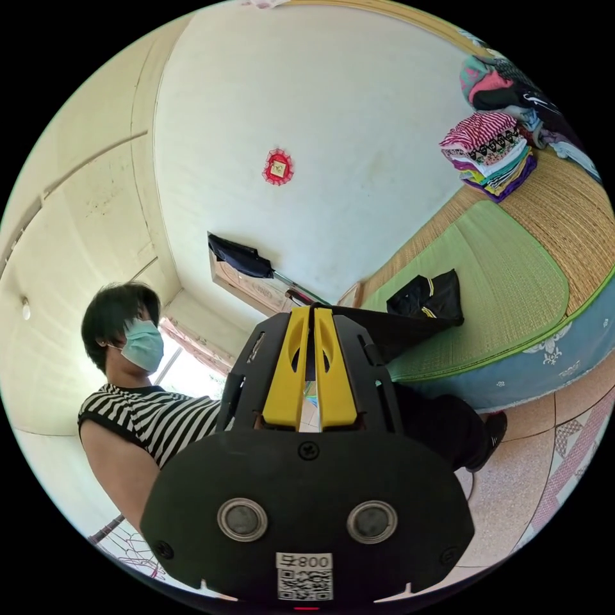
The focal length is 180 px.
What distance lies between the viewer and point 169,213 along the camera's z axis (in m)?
1.70

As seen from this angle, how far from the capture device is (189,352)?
2732mm

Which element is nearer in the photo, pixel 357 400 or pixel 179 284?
pixel 357 400

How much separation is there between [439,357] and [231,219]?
1874 mm

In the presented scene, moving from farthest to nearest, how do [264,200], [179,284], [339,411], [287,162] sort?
[179,284] > [264,200] > [287,162] > [339,411]

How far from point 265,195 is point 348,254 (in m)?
0.80

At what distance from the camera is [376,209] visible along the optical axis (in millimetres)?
1016

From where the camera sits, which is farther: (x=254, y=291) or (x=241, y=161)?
(x=254, y=291)

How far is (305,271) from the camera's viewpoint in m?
1.67

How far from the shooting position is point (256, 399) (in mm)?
64

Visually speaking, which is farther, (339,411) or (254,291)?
(254,291)

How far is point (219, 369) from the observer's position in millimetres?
2752

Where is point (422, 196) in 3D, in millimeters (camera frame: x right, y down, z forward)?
(678, -703, 821)

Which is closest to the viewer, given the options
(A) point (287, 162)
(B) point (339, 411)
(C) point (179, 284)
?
(B) point (339, 411)

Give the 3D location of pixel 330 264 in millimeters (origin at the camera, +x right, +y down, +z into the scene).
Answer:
(176, -416, 1495)

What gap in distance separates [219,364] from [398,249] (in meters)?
3.06

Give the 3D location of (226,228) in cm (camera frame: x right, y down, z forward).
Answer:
(-86.0, -86.9, 161.6)

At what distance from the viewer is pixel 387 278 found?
1.12 meters

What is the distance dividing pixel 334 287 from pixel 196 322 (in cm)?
279.7

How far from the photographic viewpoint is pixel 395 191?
2.879ft

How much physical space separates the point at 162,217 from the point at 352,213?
2.56 meters

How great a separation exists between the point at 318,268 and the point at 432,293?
1096 millimetres

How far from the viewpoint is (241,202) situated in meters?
1.33
